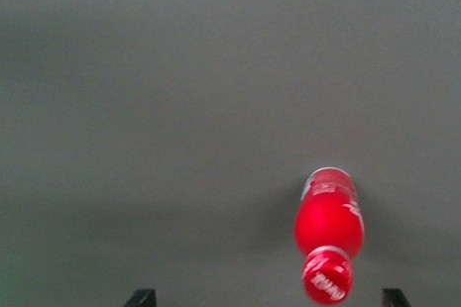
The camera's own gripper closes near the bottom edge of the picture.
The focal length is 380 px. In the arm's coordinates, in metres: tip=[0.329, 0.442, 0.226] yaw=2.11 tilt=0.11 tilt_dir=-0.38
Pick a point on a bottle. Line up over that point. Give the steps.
Bottle: at (329, 223)
Going straight down, the gripper lands at: (301, 171)
Error right in the picture ≈ 0.027 m
Error up in the picture ≈ -0.008 m
Picture right, in the arm's axes = (cos(yaw), sin(yaw)) = (cos(2.11), sin(2.11)) = (-0.513, 0.858)
Picture up, in the arm's axes = (-sin(yaw), cos(yaw)) = (-0.858, -0.513)
Move = error right * picture right + error up * picture up = 0.027 * (-0.513, 0.858) + (-0.008) * (-0.858, -0.513) = (-0.007, 0.027) m
Target = tip + move = (0.329, 0.442) + (-0.007, 0.027) = (0.322, 0.469) m
Length of the move = sqrt((-0.007)^2 + 0.027^2) = 0.028 m
Lined up before moving (within 0.02 m)? 0.028 >= 0.02, so no
